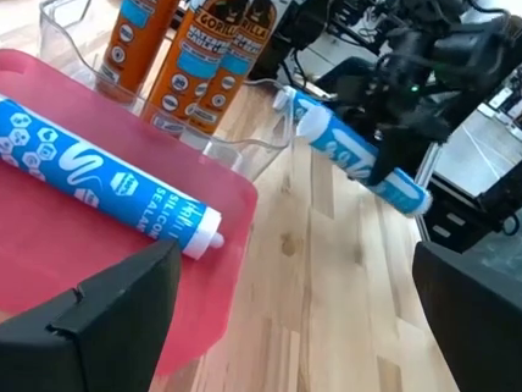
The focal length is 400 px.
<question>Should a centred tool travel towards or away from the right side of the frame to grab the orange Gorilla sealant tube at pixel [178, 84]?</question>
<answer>away from</answer>
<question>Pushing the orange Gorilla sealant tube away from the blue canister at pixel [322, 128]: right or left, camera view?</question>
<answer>left</answer>
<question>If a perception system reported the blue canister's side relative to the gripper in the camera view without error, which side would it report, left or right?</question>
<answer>right</answer>
